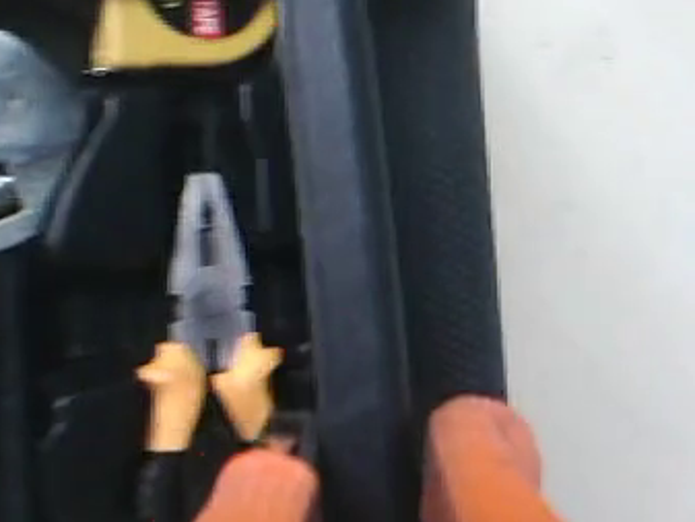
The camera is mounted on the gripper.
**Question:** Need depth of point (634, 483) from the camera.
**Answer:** 16.2 in

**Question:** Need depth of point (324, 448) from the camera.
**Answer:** 4.3 in

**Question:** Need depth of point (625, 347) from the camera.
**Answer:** 16.1 in

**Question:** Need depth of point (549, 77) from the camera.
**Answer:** 15.4 in

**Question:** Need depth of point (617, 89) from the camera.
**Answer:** 16.0 in

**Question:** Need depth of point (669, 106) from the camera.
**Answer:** 16.6 in

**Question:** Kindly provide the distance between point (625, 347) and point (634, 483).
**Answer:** 2.1 in

